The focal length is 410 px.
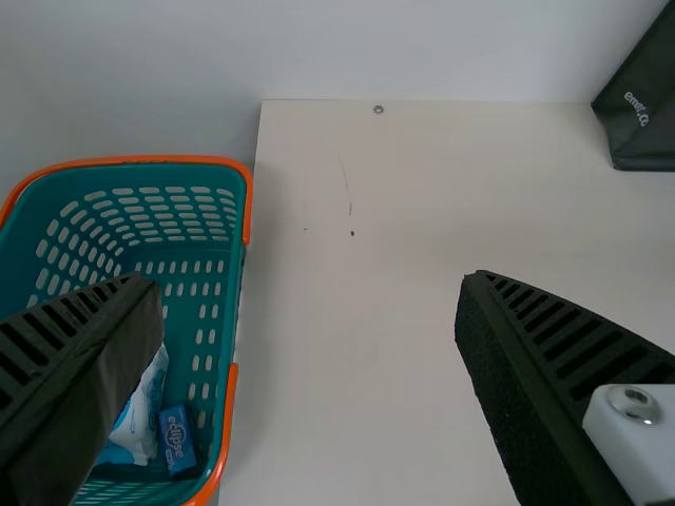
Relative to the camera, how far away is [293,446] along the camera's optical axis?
39.5cm

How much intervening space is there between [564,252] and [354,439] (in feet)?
1.070

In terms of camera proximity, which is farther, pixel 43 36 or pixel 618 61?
pixel 618 61

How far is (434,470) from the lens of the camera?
1.263 feet

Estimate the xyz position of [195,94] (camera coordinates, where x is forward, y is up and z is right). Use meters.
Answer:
(0.595, 0.222, -0.207)

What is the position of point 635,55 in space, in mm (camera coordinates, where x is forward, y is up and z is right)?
(522, 245, 381)

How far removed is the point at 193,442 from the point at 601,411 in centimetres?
54.2

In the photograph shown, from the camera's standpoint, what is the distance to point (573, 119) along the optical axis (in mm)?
588

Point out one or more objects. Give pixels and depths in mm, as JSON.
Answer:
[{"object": "wet wipes pack", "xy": [142, 416], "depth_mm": 493}, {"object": "packet", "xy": [177, 439], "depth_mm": 504}]

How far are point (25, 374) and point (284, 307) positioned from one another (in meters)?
0.389

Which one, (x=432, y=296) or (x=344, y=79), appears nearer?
(x=432, y=296)

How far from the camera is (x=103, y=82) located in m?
0.576

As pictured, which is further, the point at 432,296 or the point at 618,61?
the point at 618,61

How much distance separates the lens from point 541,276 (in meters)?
0.477

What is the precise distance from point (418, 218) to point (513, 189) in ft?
0.444

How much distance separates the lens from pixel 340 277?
476 millimetres

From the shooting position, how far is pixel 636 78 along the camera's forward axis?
51.7 cm

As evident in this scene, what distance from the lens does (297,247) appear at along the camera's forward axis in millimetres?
495
